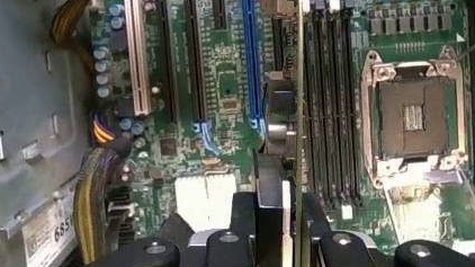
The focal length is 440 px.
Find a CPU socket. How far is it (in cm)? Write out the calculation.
Position in the image: (413, 100)
Opposite edges: (410, 62), (417, 180)
Size in pixels = sqrt((417 - 410)^2 + (180 - 62)^2) = 118 px
Real size: about 8.6 cm
Depth = focal length * real size / size in pixels = 440 * 8.6 / 118 = 32.1 cm
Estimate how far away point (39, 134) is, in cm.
24.8
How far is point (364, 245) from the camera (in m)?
0.107
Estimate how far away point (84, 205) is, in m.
0.244
